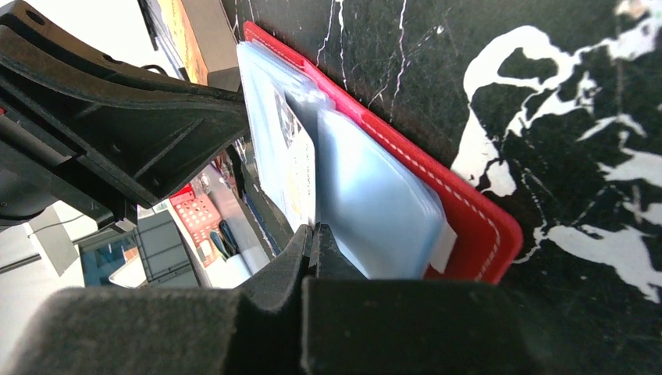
1. is the spot at (585, 279) further away than 4 centimetres from cam
Reply YES or NO.
YES
2. From the camera, how far is the spot at (156, 94)?
about 17.1 centimetres
3. The spot at (252, 44) — depth?
about 16.1 centimetres
4. Please compute the straight-line distance between the spot at (243, 216) and the spot at (558, 279).
about 42.3 centimetres
